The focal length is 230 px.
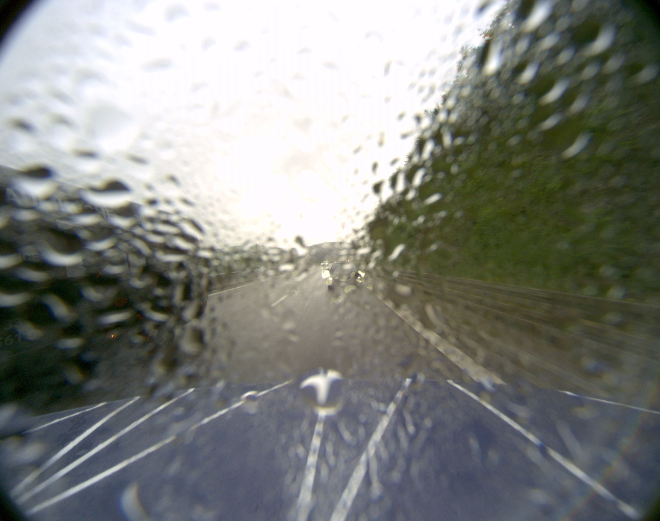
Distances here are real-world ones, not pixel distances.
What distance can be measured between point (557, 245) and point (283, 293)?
1085 centimetres

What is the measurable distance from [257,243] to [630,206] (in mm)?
43544

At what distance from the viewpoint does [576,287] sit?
19.9 ft

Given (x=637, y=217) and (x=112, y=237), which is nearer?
(x=112, y=237)

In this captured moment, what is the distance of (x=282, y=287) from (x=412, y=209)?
722 inches

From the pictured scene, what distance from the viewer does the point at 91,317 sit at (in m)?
2.78

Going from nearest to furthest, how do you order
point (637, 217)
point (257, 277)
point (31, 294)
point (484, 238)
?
point (31, 294) < point (637, 217) < point (484, 238) < point (257, 277)

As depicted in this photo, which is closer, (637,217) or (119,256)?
(119,256)

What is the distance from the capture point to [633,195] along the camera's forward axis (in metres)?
6.42

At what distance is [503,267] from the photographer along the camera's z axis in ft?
27.5

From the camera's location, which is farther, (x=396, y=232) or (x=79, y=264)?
(x=396, y=232)

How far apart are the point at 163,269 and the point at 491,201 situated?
46.0 feet

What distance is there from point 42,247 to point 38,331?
868mm

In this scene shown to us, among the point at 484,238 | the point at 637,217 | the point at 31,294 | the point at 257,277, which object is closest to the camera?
the point at 31,294

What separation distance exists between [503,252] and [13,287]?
11.2m

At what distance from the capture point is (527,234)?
826 centimetres

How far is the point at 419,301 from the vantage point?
7.35 meters

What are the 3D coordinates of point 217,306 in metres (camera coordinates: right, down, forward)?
(-4.39, 1.66, 8.94)

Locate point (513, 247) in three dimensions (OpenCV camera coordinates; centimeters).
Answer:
(651, -57, 827)

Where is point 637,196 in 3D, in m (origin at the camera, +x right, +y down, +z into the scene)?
(8.40, -1.83, 6.35)

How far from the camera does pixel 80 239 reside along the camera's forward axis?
285 cm

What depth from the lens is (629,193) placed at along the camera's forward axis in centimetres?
654

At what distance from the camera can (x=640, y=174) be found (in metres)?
6.24
